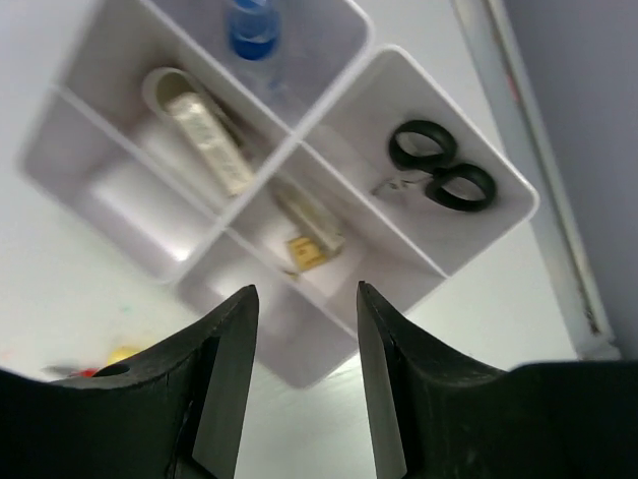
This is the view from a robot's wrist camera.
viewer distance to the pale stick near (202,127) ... 200 millimeters
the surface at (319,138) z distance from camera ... 278 millimeters
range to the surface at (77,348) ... 268 millimeters
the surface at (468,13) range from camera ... 310 millimeters
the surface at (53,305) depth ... 264 millimeters
